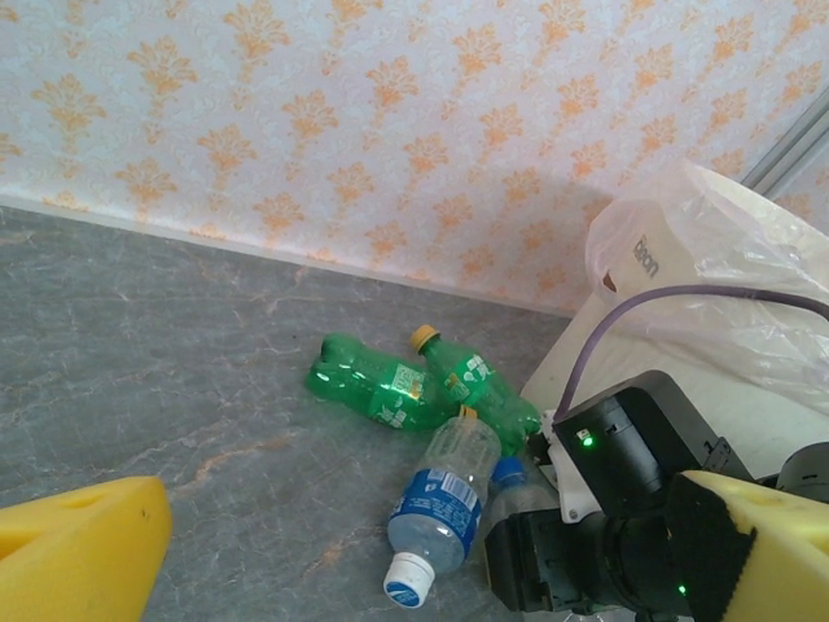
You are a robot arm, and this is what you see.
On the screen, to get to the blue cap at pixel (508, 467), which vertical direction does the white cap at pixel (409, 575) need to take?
Up
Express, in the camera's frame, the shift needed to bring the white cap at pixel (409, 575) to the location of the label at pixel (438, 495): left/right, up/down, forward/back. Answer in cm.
Right: 2.1 centimeters, then up: 4.2 centimeters, then forward: 3.5 centimeters
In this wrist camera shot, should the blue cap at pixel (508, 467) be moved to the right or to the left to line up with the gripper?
Left
